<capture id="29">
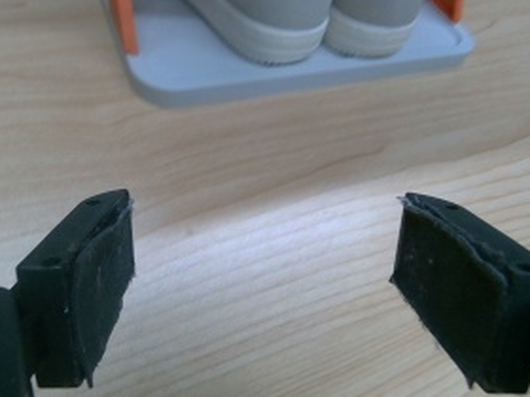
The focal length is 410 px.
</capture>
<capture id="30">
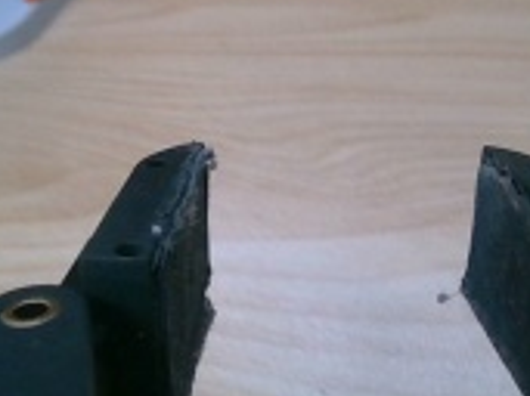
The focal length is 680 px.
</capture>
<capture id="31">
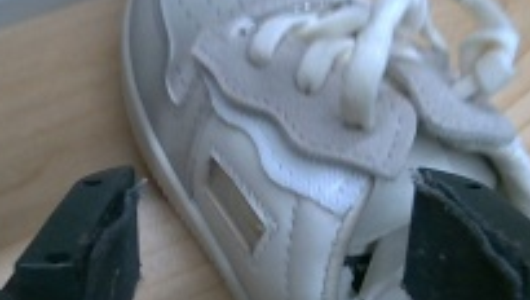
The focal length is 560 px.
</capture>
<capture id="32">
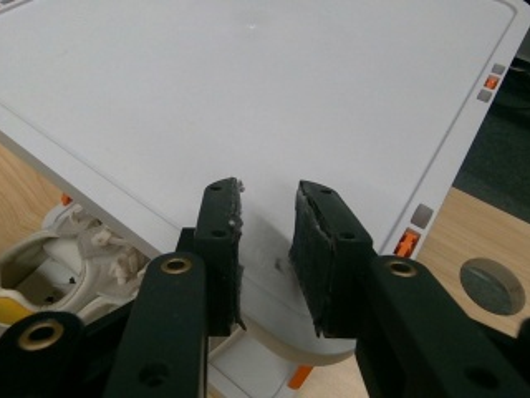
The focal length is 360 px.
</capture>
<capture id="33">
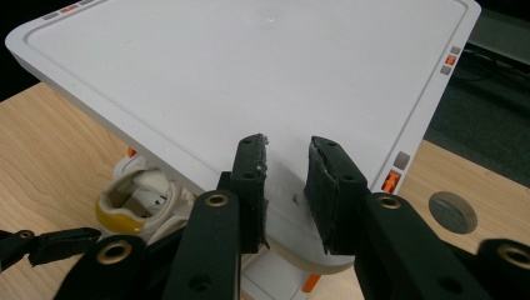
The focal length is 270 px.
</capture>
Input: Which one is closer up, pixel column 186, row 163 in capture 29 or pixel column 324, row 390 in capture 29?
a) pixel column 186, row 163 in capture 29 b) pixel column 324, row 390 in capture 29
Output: b
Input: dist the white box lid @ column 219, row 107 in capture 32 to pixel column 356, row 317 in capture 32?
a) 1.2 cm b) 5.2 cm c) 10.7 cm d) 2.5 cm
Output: c
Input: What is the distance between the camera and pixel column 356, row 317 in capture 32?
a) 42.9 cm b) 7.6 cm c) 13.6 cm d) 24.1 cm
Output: b
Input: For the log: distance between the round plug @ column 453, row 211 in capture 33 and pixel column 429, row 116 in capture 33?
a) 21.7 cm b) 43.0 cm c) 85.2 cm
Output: a
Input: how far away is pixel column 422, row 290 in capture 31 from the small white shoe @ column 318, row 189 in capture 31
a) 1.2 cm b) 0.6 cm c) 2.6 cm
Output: c
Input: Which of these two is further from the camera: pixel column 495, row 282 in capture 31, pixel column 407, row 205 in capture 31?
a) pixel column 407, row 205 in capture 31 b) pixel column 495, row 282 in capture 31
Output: a
